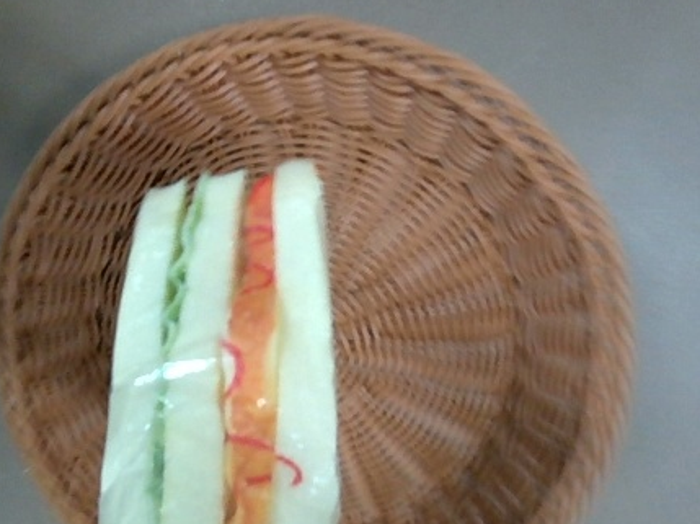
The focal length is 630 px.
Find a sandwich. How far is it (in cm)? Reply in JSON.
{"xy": [221, 466], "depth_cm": 11.7}
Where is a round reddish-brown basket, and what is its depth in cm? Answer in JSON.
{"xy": [482, 293], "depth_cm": 30.9}
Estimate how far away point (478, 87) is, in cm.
25.1
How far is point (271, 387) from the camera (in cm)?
12.6
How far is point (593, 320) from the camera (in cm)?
26.7
